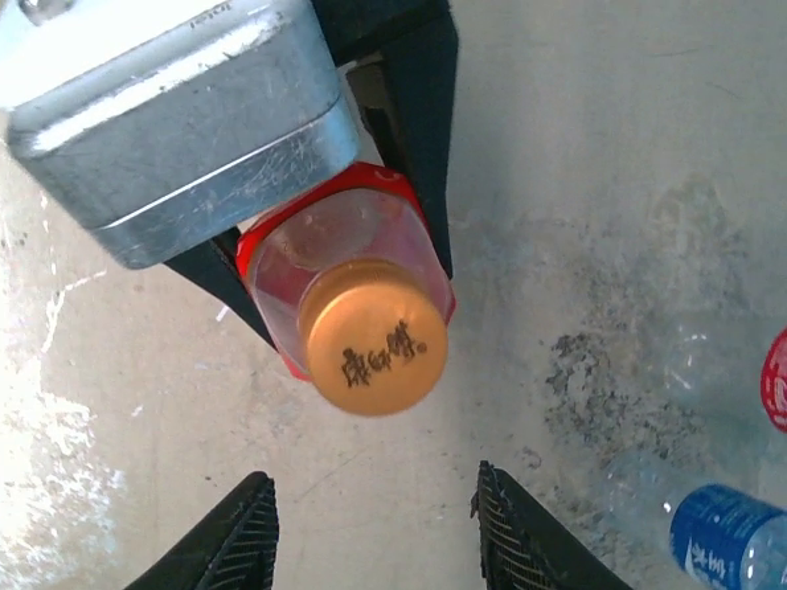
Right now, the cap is 3.1 centimetres from the gripper tips.
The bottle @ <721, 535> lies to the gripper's right.
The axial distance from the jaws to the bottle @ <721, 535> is 14.0 centimetres.
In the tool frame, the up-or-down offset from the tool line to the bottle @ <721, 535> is 18.2 centimetres down.
